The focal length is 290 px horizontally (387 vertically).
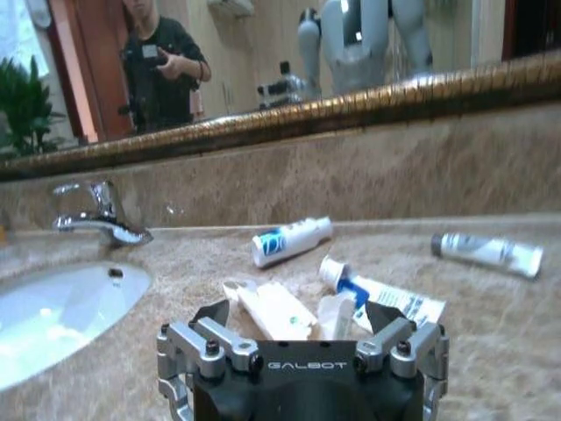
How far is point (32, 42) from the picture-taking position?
133.4 cm

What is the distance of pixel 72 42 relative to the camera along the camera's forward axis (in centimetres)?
221.6

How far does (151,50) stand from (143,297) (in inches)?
53.86

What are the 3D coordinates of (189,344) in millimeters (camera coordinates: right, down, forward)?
(-43, 44, 131)

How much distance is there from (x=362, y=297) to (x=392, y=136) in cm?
24.5

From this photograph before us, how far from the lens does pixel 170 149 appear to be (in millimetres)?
646

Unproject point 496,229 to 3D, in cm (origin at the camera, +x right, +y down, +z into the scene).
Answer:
(31.5, 1.4, 41.8)

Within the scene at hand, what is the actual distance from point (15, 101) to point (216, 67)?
1413 mm

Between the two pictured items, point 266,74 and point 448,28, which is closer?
point 448,28

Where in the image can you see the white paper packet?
[273, 310]

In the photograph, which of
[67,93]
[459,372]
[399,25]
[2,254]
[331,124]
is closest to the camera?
[459,372]

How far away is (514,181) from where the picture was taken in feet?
1.401

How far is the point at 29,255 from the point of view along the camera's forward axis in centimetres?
72.5

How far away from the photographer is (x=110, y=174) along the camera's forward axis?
73.3cm

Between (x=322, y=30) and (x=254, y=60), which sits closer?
(x=322, y=30)

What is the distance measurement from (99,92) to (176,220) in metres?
2.097

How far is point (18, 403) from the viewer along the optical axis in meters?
0.295

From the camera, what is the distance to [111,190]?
62.9cm
